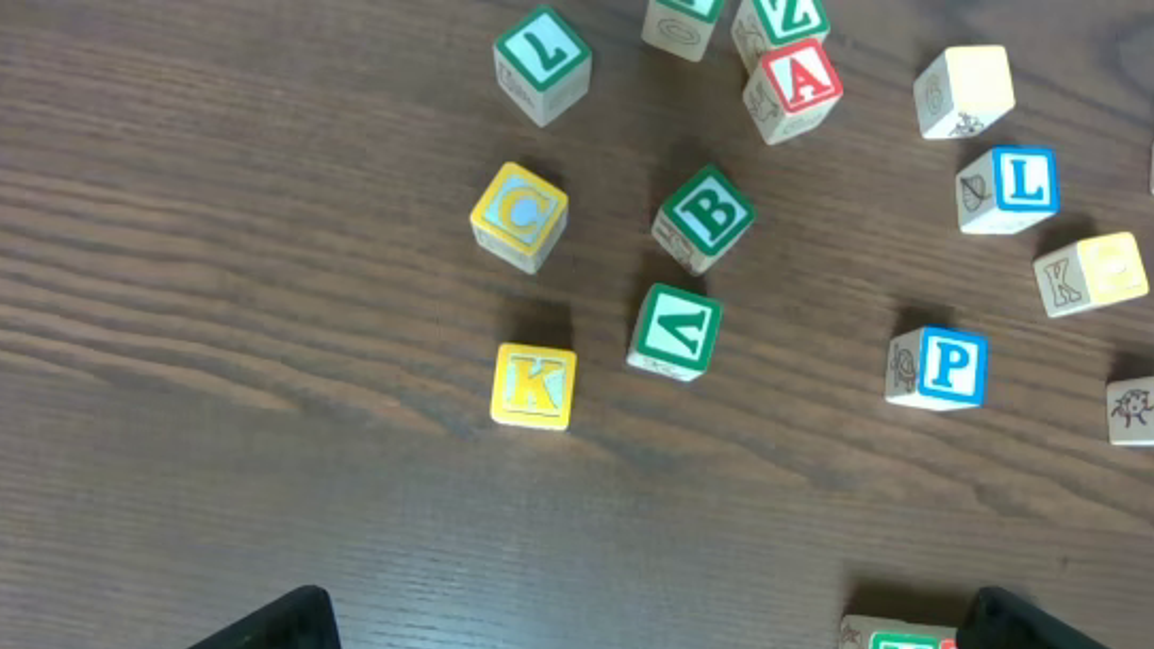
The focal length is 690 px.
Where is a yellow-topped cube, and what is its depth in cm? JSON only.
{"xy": [537, 371], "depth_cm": 26.9}
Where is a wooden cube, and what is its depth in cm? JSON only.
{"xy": [963, 86], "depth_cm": 30.8}
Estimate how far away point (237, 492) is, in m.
0.28
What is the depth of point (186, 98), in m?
0.29
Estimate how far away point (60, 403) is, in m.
0.27
